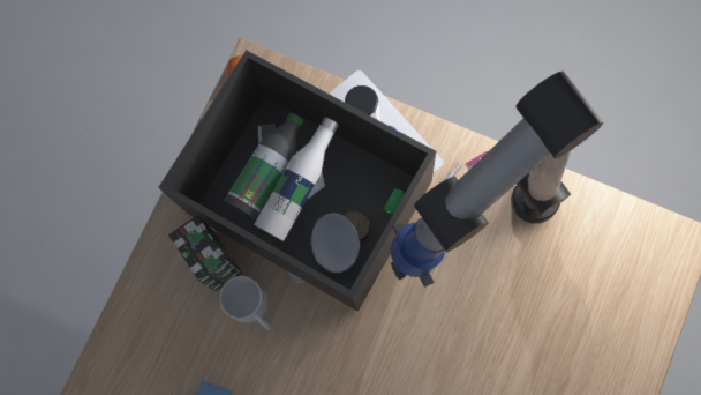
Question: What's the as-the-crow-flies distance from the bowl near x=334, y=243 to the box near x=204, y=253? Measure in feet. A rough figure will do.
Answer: Close to 1 ft.

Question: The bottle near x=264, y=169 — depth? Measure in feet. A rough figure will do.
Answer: Around 5 ft.

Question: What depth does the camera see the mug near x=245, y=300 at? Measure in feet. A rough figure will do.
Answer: Close to 6 ft.

